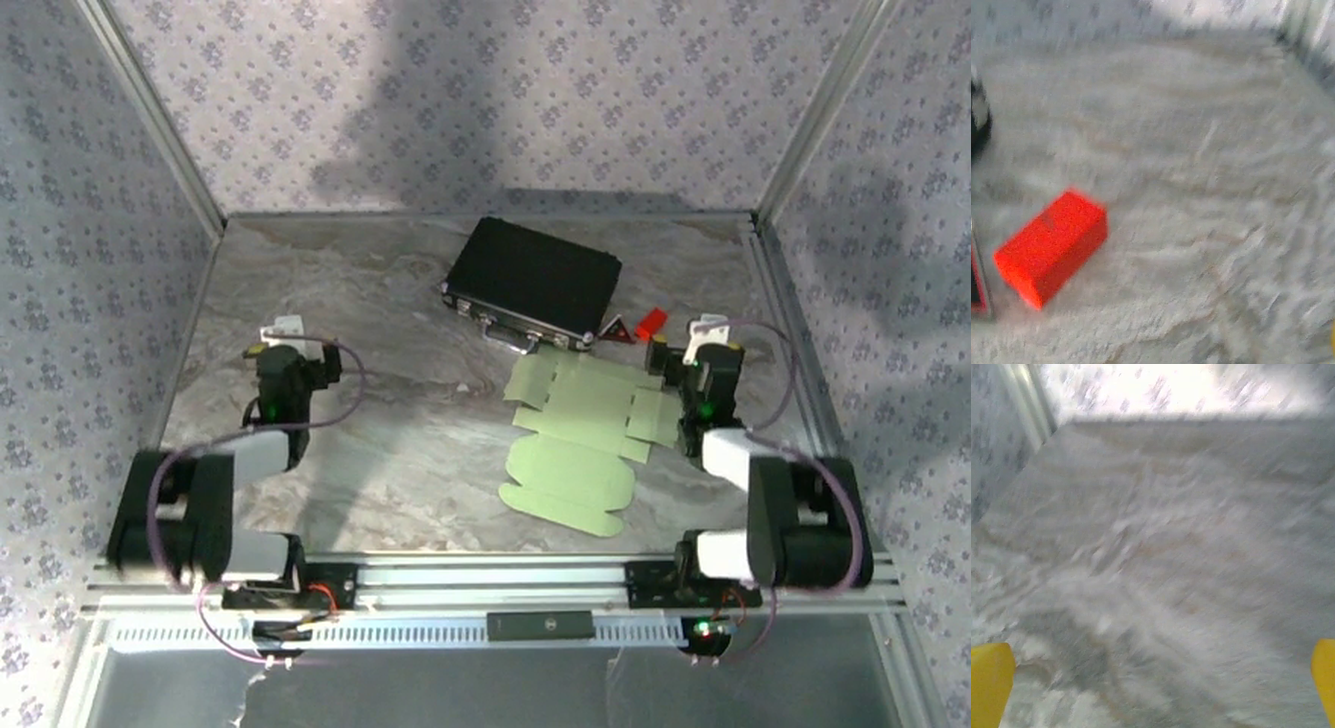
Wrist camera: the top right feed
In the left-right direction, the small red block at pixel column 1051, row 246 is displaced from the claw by 5.1 cm to the left.
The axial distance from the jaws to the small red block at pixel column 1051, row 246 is 9.6 cm.
